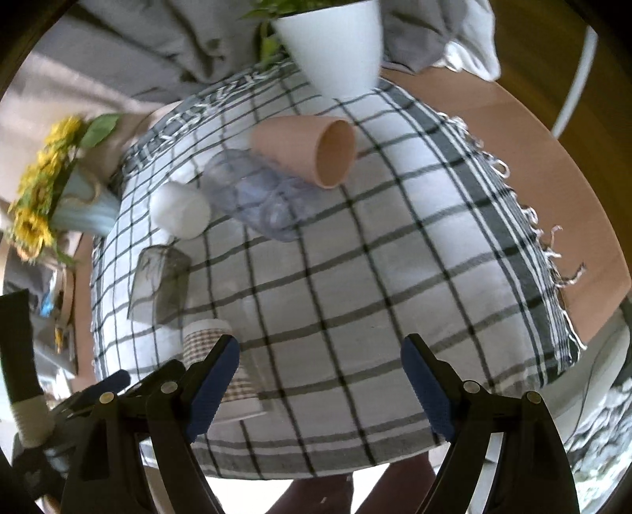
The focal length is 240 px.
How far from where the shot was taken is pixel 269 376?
0.698 feet

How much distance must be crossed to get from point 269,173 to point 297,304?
0.126 m

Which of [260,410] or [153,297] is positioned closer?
[260,410]

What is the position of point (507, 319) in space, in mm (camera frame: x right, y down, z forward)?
(168, 43, 166)

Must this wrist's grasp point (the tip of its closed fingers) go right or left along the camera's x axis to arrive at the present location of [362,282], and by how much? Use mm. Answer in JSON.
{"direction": "right", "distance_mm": 37}

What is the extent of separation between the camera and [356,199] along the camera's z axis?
238 millimetres

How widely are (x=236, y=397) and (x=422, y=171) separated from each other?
0.923ft

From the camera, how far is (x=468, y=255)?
192 mm

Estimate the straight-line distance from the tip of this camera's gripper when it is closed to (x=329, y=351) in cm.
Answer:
8.4

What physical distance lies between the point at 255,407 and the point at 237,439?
6.9 cm

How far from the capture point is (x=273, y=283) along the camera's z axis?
238 millimetres

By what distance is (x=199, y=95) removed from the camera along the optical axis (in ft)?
1.132

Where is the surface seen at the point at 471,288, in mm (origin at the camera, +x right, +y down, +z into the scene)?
(135, 15, 185)

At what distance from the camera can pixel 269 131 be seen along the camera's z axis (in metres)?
0.220

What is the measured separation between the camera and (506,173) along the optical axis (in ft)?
0.656

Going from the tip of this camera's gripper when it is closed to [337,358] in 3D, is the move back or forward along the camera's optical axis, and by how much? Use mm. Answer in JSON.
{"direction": "forward", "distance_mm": 73}

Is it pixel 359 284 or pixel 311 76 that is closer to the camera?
pixel 359 284

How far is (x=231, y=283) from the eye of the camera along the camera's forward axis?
0.252 metres

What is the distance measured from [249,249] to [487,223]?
0.816 ft

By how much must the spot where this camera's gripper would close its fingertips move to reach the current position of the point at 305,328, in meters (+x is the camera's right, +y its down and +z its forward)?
(-0.013, 0.015, 0.088)

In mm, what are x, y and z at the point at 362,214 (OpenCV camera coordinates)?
(42, -55, 232)

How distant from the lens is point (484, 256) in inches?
7.37

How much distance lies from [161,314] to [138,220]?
8.40 inches

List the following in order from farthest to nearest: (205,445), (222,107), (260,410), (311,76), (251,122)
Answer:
(222,107) → (251,122) → (311,76) → (205,445) → (260,410)

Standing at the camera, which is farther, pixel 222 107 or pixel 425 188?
pixel 222 107

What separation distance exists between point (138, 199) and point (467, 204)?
53.6 centimetres

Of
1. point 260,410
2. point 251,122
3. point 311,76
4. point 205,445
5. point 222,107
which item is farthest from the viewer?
point 222,107
